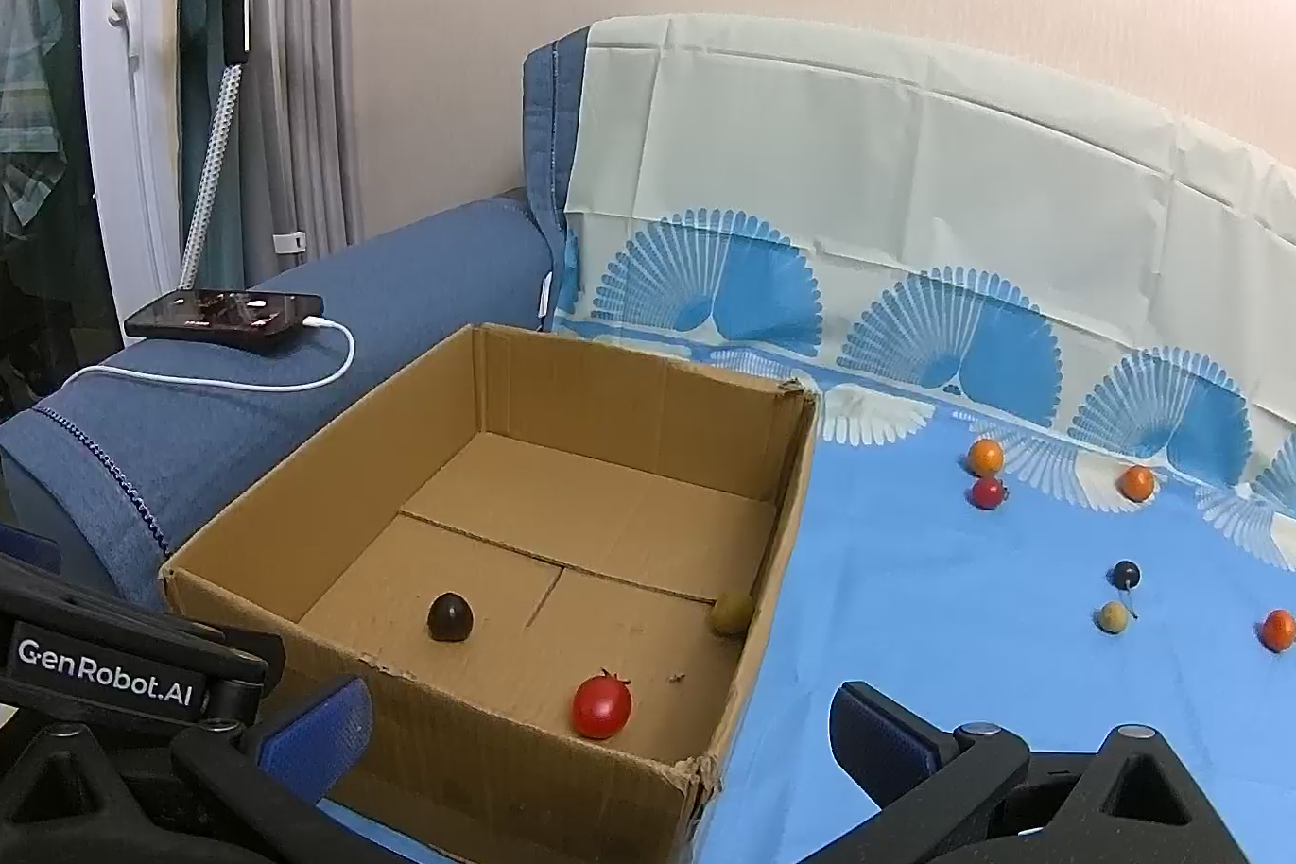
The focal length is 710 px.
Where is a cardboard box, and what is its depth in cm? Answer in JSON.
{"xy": [589, 492], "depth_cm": 54.9}
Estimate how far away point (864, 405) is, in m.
0.731
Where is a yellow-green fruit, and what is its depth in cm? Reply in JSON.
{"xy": [731, 615], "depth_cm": 42.2}
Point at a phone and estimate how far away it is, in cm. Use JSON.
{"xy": [253, 320], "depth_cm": 45.4}
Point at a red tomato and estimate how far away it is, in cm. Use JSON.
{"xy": [599, 709], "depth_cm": 35.4}
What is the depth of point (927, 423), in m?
0.705
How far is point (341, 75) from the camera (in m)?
0.954
